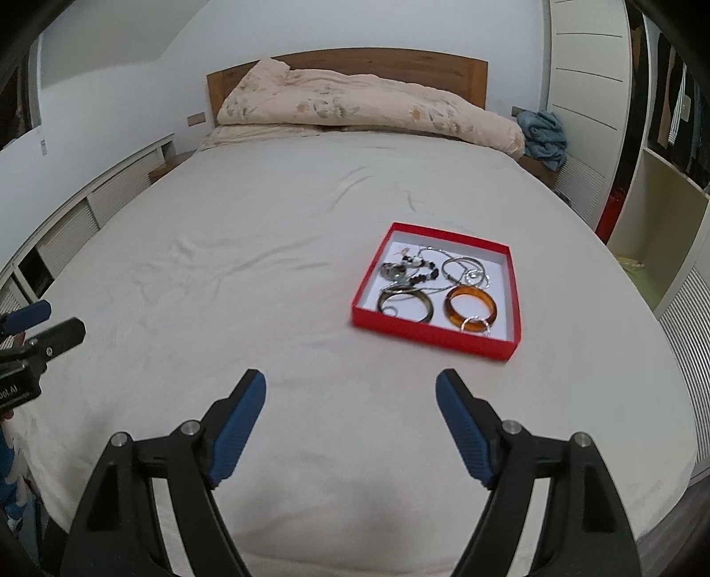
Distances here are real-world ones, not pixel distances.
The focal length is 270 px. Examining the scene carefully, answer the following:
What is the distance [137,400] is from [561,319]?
0.599 meters

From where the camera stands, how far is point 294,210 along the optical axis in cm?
55.9

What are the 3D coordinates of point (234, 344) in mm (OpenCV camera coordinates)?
(-146, 56, 314)

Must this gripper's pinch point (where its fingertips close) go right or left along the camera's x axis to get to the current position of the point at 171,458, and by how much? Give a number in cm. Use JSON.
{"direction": "left", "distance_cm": 5.3}

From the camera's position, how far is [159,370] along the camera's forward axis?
28.2 centimetres

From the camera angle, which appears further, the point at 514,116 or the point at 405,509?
the point at 514,116

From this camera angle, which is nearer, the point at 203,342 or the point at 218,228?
the point at 203,342

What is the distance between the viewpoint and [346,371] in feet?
0.944

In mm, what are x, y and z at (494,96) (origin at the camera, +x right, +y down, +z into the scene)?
(920, -1305, 1215)

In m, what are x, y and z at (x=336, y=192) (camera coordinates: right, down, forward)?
(-0.036, -0.257, 0.623)

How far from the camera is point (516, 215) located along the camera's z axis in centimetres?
54.8

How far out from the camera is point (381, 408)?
0.256 m

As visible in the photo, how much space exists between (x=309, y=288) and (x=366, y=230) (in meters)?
0.175

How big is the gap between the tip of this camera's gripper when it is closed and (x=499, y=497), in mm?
91

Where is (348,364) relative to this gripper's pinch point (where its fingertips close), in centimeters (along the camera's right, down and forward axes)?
(-0.5, 3.5, 16.5)

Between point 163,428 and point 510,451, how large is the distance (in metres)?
0.325

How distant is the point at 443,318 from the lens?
33.2 cm

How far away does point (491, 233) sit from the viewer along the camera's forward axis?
48.4 centimetres

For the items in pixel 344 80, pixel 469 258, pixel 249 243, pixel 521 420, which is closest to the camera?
pixel 521 420

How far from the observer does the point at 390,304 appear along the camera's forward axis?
353 mm

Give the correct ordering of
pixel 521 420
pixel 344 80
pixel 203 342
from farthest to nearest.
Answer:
1. pixel 344 80
2. pixel 203 342
3. pixel 521 420

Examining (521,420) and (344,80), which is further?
(344,80)

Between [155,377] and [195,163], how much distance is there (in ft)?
3.859

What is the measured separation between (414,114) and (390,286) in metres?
1.077

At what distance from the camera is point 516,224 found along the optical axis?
20.29 inches

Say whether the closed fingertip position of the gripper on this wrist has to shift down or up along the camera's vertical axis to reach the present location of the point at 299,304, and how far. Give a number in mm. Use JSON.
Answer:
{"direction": "up", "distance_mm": 30}

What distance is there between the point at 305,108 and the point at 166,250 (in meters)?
1.022
